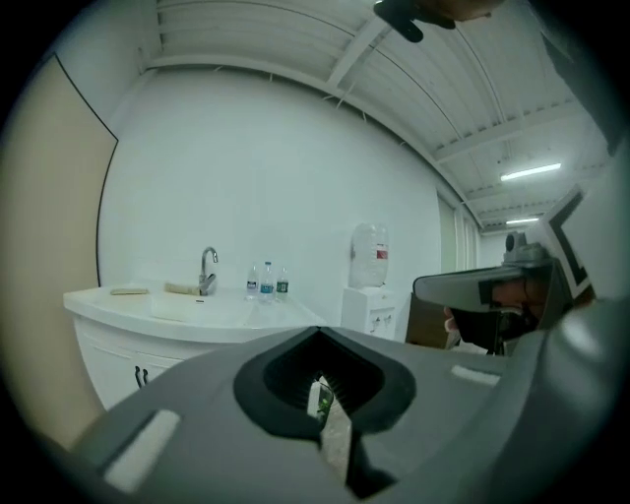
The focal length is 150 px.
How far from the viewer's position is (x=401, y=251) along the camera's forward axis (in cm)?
139.7

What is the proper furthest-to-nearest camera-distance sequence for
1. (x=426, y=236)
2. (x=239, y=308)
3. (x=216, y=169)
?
(x=426, y=236), (x=216, y=169), (x=239, y=308)

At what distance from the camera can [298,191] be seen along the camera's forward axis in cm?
97.6

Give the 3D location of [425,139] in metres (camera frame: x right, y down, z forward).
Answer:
(1.523, -1.585, 1.496)

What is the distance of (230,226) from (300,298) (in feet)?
2.05

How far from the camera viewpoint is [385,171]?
136.6 centimetres

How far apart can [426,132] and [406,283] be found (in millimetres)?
2008

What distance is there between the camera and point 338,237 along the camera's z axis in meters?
1.09

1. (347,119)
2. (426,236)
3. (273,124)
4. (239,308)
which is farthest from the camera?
(426,236)

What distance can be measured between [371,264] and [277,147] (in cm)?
105.6

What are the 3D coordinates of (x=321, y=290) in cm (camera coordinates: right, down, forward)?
(3.2, 26.9, 101.5)

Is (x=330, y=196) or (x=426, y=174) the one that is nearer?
(x=330, y=196)

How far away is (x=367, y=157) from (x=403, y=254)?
3.401 feet

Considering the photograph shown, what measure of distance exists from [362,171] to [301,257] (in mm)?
966

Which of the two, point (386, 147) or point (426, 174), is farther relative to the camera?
point (426, 174)

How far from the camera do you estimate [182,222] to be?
0.68 m

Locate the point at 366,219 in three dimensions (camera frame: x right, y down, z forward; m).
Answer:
(0.425, -0.285, 1.213)

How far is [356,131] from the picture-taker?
1246mm

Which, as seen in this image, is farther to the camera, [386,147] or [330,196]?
[386,147]

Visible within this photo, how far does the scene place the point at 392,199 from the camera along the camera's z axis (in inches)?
54.24

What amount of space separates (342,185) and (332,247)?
1.691 ft

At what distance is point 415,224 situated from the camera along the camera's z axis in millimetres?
1548

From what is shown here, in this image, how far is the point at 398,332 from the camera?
1.37 m
